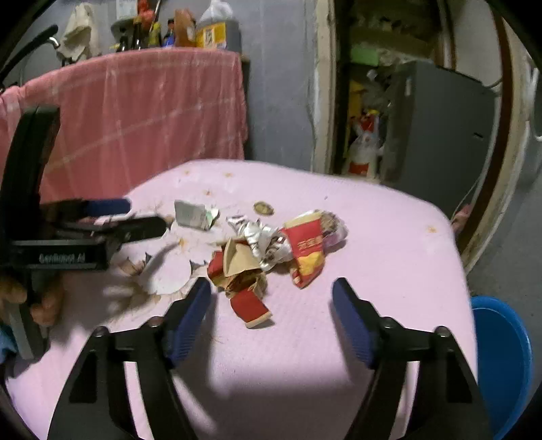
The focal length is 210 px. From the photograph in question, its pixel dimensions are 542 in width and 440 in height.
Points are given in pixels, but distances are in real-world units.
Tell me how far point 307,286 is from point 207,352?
0.083 meters

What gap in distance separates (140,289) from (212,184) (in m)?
0.176

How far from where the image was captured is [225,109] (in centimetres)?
47.6

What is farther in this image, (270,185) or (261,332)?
(270,185)

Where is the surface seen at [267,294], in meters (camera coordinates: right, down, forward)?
(-0.001, 0.047, 0.138)

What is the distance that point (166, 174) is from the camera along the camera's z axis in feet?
1.040

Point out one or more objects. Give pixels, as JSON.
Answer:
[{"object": "blue bin", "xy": [501, 359]}]

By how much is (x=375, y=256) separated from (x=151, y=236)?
18.6 centimetres

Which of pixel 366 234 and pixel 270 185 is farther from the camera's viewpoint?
pixel 270 185

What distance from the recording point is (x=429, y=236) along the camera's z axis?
172 mm

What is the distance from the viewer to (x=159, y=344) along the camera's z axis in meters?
0.061

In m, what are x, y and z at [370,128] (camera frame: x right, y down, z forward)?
(0.716, -0.684, 1.223)

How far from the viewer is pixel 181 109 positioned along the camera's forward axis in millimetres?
353

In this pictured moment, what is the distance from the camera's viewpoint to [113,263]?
0.154m

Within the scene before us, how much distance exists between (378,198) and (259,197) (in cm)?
15.2

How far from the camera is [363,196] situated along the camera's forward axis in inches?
9.63

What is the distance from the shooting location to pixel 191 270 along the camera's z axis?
0.149m

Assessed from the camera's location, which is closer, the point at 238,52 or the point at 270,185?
the point at 270,185
